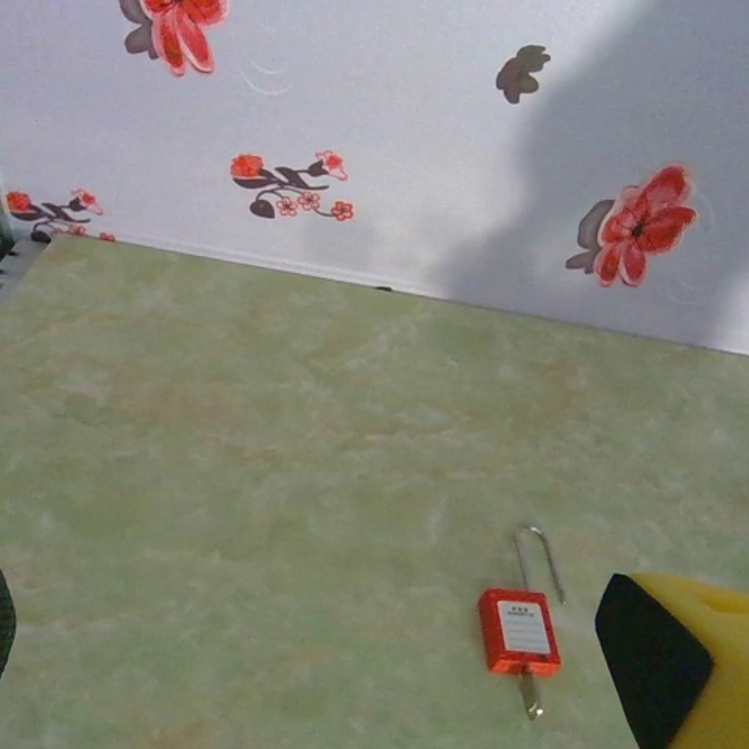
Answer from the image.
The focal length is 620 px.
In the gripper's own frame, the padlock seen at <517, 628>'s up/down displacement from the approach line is 241mm down.
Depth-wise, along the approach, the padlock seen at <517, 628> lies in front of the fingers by 181mm.
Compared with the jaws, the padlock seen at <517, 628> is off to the right.
